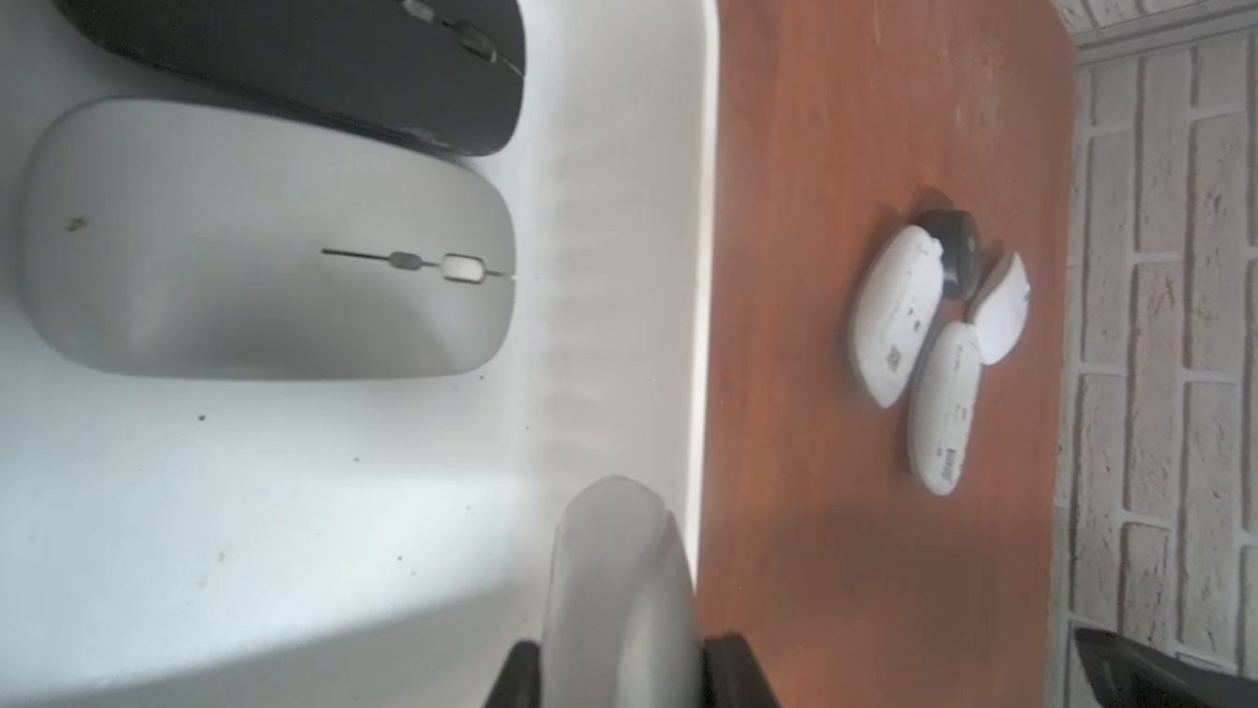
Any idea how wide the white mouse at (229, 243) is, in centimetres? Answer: 5.4
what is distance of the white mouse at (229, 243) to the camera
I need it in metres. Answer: 0.133
